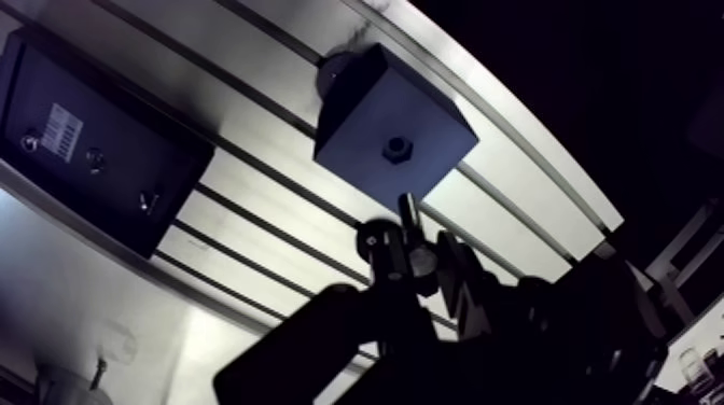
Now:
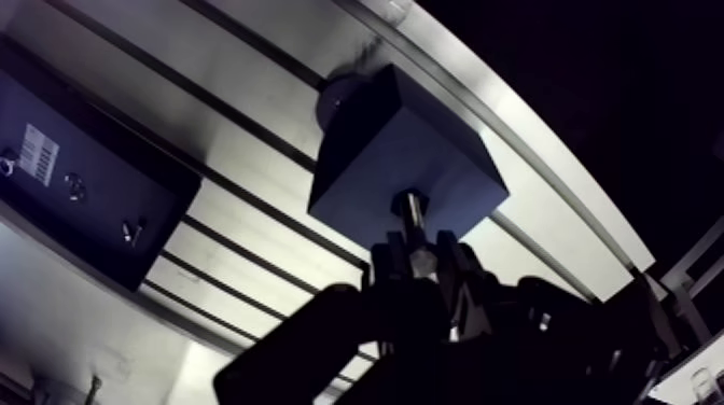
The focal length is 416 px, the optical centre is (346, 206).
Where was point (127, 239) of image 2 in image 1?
[144, 208]
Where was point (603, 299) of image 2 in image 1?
[579, 259]
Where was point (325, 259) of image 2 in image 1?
[325, 220]
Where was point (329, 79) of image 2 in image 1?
[326, 56]
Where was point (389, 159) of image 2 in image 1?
[379, 111]
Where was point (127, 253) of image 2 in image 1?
[143, 222]
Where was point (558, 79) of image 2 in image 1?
[536, 75]
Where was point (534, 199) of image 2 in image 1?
[505, 159]
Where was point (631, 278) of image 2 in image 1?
[603, 237]
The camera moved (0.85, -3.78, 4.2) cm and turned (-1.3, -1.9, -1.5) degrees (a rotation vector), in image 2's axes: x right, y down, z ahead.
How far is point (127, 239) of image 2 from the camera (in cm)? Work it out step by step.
Match in image 1: (144, 208)
Lens distortion: too large to triangulate
Estimated depth ≈ 30.3 cm
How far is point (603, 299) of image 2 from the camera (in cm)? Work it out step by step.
Match in image 1: (579, 259)
Lens distortion: too large to triangulate
Estimated depth ≈ 34.7 cm
